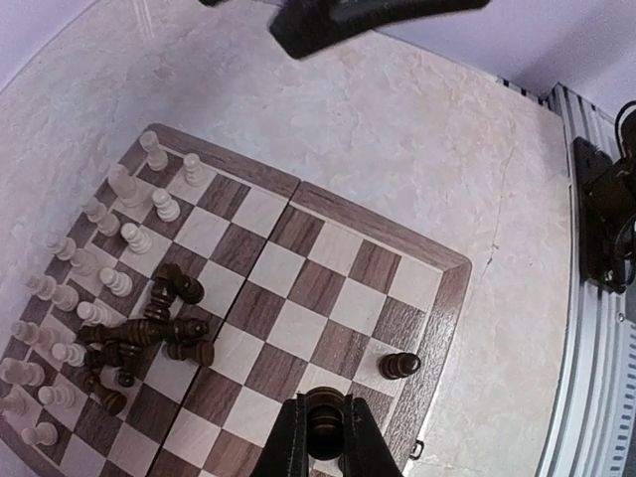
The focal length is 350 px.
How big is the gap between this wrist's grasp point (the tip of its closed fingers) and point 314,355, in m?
0.117

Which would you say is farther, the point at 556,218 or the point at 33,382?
the point at 556,218

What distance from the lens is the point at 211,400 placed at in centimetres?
19.1

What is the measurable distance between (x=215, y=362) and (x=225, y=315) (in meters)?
0.030

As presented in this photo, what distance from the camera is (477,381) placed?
236mm

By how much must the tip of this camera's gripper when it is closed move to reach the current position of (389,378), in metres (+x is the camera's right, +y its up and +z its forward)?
(0.042, -0.035, 0.109)

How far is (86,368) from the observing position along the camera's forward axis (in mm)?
185

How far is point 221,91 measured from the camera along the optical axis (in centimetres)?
31.9

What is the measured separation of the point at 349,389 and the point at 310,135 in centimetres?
21.4

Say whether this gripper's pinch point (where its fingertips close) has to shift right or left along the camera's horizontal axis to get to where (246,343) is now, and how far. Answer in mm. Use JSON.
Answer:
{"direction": "left", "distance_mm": 46}

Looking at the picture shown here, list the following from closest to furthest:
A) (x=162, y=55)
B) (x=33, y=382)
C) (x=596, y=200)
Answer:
(x=33, y=382)
(x=596, y=200)
(x=162, y=55)

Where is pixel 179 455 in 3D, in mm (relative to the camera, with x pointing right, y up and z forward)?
(-85, -132, 174)

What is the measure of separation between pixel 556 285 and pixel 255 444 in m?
0.288

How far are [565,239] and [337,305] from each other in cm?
25.5

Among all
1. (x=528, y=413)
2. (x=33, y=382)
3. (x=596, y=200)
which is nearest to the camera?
(x=33, y=382)

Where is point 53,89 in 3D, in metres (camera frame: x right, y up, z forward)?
(-0.315, 0.176, 0.305)

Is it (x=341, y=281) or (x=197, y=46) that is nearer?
(x=341, y=281)

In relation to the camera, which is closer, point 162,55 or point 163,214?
point 163,214

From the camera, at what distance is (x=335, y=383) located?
0.204 metres

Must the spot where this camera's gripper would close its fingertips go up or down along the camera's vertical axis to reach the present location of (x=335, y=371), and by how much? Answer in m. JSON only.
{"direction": "down", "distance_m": 0.031}

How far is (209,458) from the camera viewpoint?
0.578ft

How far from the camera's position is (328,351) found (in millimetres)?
212

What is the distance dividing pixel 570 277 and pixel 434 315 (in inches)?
6.91

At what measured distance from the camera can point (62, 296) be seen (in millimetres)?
187

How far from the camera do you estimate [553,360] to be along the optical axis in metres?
0.247

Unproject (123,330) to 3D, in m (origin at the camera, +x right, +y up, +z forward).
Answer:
(-0.119, -0.055, 0.186)

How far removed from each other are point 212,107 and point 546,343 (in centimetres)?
37.4
